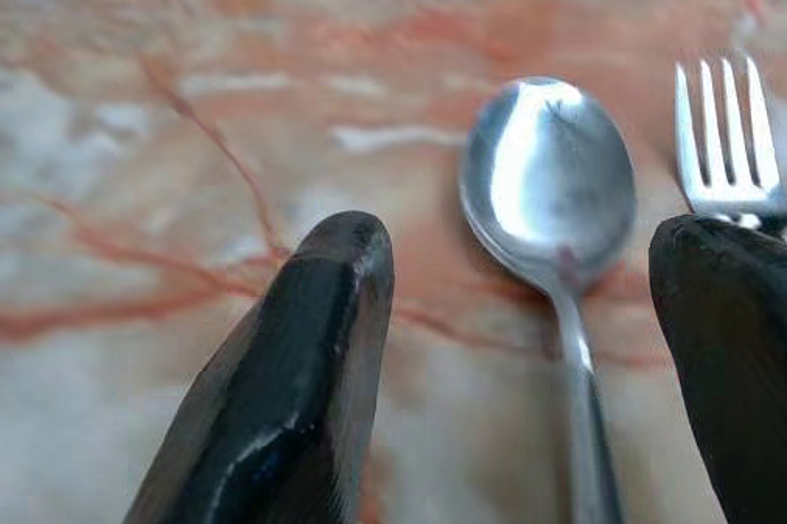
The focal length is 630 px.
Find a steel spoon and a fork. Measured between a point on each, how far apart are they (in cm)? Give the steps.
Steel spoon: at (549, 181), depth ≈ 13.7 cm
Fork: at (734, 198), depth ≈ 14.5 cm
Difference across the image ≈ 4.5 cm
Depth difference = 14.5 − 13.7 = 0.8 cm
Straight-line distance = √(difference across the image² + depth difference²) = √(4.5² + 0.8²) = 4.6 cm
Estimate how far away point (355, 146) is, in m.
0.167
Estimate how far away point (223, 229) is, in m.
0.148
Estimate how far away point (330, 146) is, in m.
0.168
